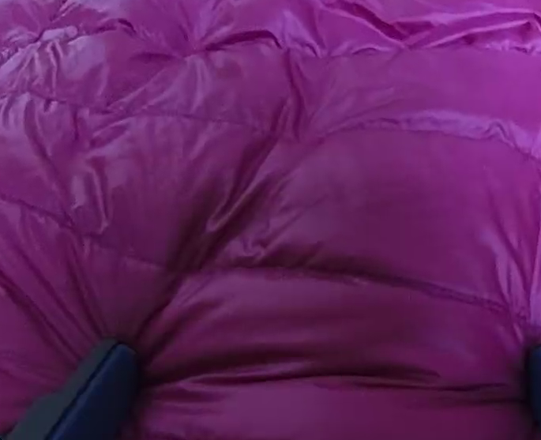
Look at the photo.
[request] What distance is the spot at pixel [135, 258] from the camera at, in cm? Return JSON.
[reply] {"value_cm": 12.5}
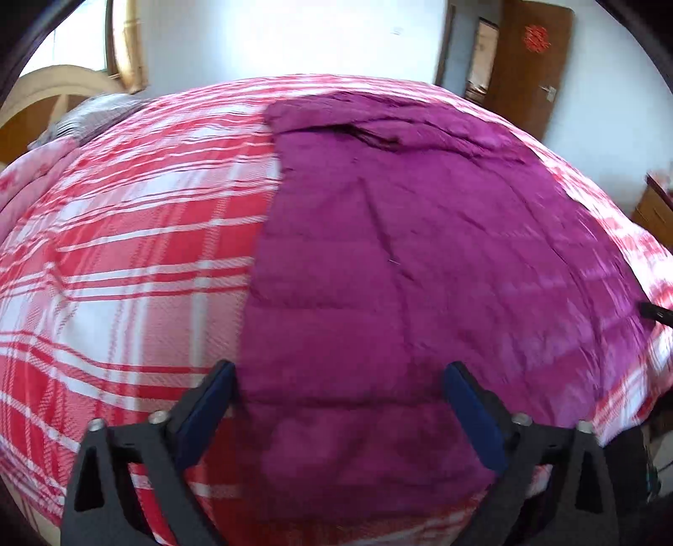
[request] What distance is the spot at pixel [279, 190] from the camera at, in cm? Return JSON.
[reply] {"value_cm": 17.2}
